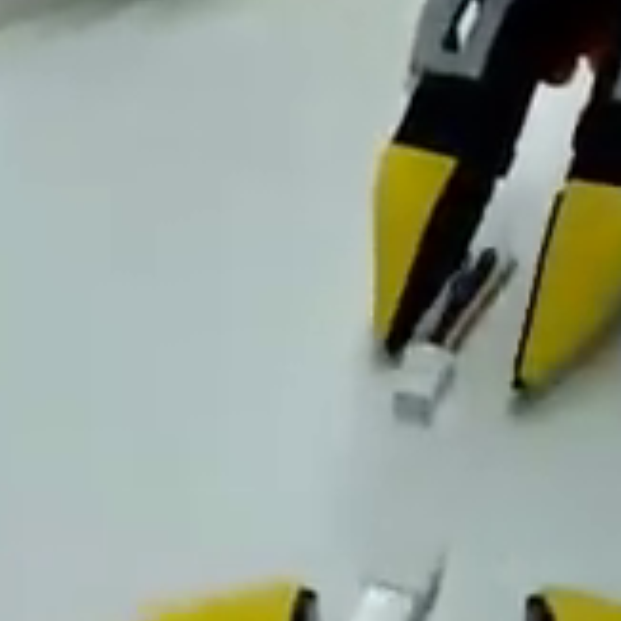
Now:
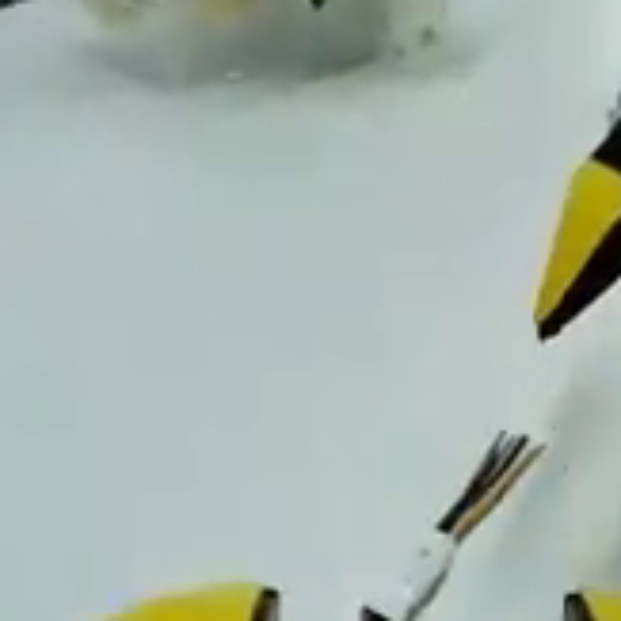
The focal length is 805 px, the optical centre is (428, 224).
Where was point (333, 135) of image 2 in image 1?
[160, 45]
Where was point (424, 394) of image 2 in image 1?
[287, 269]
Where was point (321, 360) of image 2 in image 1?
[162, 249]
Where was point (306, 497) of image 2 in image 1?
[157, 400]
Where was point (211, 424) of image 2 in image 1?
[36, 334]
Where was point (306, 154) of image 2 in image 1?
[132, 63]
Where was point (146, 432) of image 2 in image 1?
out of view
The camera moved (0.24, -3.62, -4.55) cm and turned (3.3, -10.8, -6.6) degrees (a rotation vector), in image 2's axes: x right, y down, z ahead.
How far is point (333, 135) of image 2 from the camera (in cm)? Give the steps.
Same point in image 1: (160, 45)
Lens distortion: too large to triangulate
Estimated depth: about 55.7 cm
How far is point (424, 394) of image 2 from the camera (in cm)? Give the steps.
Same point in image 1: (287, 269)
Lens distortion: small
Without the rotation = (287, 269) rotated by (-3.3, 10.8, 6.6) degrees = (433, 307)
Parallax in y = 307 - 394 = -87 px
Pixels from centre = 307 - 224 = 83 px
Depth = (focal length * move down - pixels from centre * move ahead) / parallax = (805 * (-3.62) - 83 * (-4.55)) / (-87) = (-2914.1 - (-377.65)) / (-87) = -2536.45 / (-87) = 29.2 cm
